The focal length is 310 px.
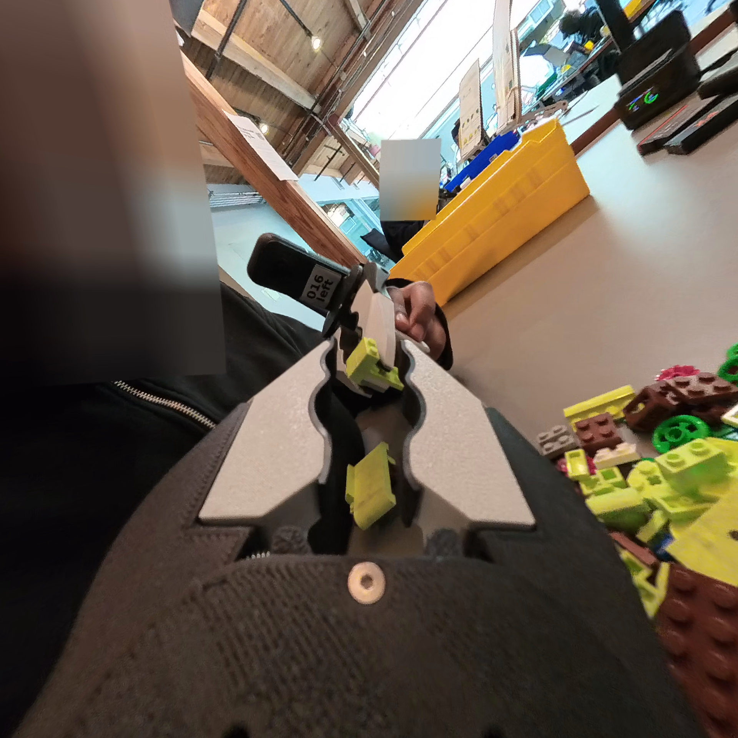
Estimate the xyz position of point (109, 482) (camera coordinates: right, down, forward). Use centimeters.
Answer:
(-15.6, 6.8, 18.7)

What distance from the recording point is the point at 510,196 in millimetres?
406

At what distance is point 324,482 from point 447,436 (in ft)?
0.112

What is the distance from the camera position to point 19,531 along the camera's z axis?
15.4cm

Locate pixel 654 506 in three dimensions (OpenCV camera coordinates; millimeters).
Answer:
(105, 50, 113)

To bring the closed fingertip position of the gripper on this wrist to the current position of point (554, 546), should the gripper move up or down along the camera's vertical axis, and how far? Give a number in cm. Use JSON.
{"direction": "down", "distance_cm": 4.8}

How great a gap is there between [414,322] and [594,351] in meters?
0.116

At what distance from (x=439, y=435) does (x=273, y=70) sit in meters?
5.181

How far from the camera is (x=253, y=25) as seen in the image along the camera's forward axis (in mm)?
3214

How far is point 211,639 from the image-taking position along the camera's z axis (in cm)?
4.4

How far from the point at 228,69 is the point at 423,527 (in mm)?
4821

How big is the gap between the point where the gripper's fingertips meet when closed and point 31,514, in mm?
197

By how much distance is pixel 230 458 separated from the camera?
7.6 cm

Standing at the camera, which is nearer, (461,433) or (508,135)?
(461,433)

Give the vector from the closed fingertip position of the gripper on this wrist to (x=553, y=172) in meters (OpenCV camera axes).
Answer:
(0.229, -0.229, 0.231)

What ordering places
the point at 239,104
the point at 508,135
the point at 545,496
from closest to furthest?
the point at 545,496 → the point at 508,135 → the point at 239,104

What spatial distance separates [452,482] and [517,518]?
0.014m

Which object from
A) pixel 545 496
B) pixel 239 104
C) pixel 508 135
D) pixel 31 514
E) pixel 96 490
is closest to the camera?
pixel 545 496

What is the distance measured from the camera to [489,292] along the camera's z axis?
0.405 m

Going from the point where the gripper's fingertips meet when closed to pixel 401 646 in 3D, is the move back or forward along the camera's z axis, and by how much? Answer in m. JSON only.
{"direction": "back", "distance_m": 0.109}

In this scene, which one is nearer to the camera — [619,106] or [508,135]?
[619,106]

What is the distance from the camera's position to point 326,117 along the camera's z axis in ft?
15.891

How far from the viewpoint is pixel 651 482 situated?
11.9 centimetres

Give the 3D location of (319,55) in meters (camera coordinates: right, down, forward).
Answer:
(-0.690, -4.383, 4.325)

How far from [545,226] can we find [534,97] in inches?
200.37

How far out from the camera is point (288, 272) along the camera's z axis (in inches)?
10.67
